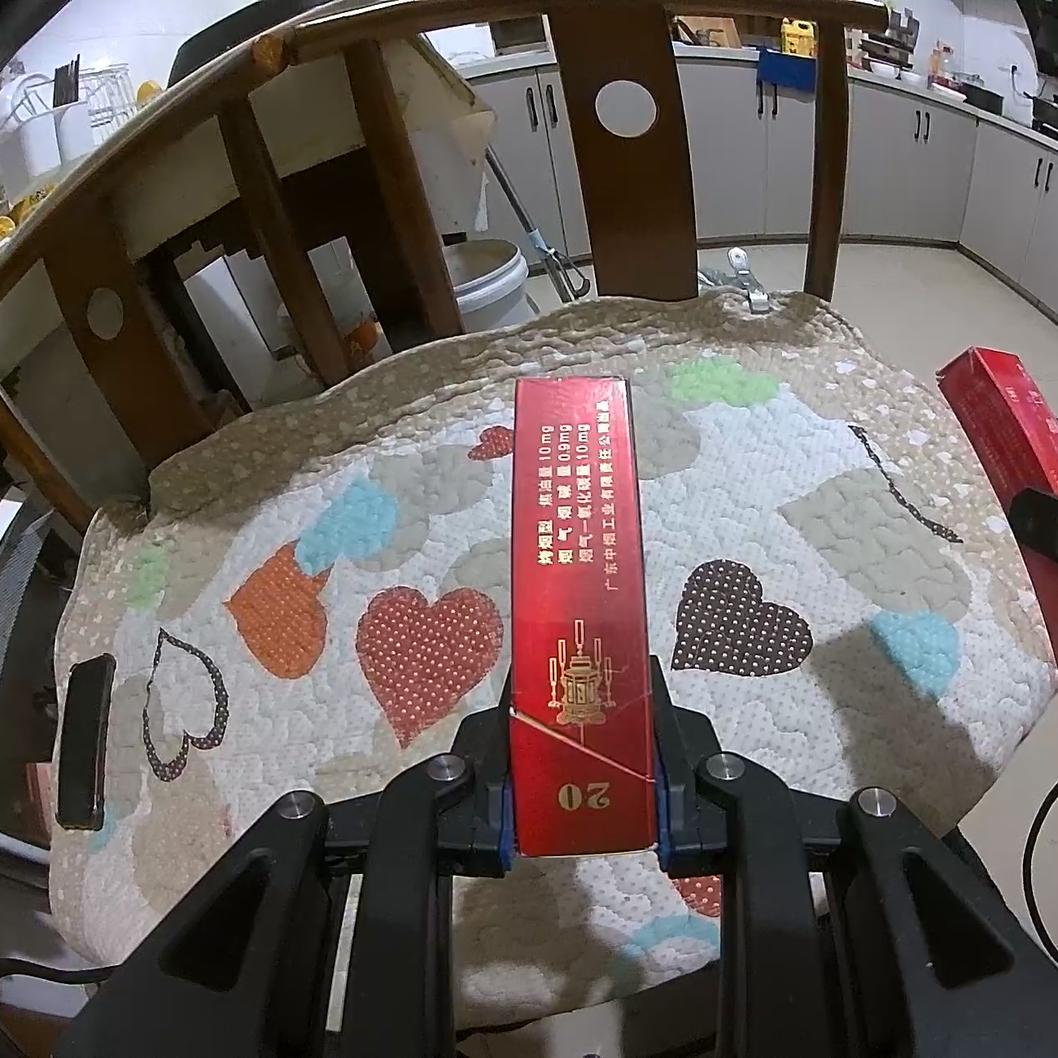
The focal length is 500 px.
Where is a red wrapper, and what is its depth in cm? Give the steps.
Location: (582, 696)
Opposite edges: (513, 617), (644, 613)
Size in pixels = sqrt((644 - 513)^2 + (617 - 613)^2) = 131 px
Physical size ≈ 2.2 cm
Distance from the camera = focal length * physical size / size in pixels = 500 * 2.2 / 131 = 8.4 cm
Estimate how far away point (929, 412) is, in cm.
32.6
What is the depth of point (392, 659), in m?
0.265
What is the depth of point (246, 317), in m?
1.264
